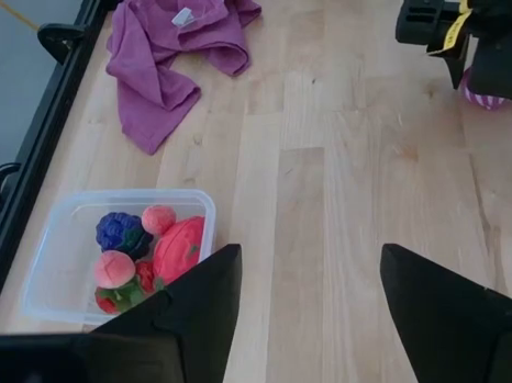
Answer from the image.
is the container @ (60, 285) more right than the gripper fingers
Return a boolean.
False
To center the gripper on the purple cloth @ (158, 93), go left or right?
Left.
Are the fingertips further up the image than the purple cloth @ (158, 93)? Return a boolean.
False.
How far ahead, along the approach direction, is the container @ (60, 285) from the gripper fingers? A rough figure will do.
8 inches.
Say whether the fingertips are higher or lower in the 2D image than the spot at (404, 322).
Higher.
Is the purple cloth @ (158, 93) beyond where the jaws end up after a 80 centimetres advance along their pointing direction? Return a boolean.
False
